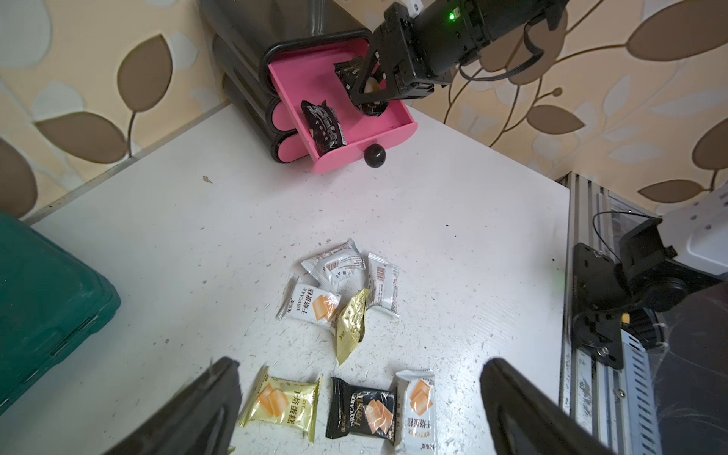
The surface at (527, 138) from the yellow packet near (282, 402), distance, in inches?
27.7in
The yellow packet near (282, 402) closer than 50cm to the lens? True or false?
true
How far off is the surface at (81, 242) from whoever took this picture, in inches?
13.0in
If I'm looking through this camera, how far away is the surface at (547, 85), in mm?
533mm
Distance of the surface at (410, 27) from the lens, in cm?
24.8cm
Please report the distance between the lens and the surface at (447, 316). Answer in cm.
36.6cm
